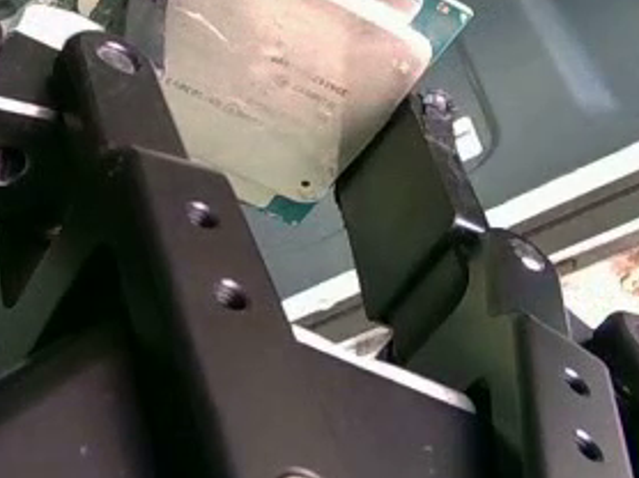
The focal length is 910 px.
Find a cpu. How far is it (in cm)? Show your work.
Pixel: (290, 79)
Endpoints: (167, 1), (387, 121)
Size in the image = √((387 - 167)² + (121 - 1)²) = 251 px
True size ≈ 4.2 cm
Depth = focal length · true size / size in the image = 910 · 4.2 / 251 = 15.2 cm
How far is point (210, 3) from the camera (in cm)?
14.2
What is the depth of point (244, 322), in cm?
7.7
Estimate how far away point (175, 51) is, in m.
0.147
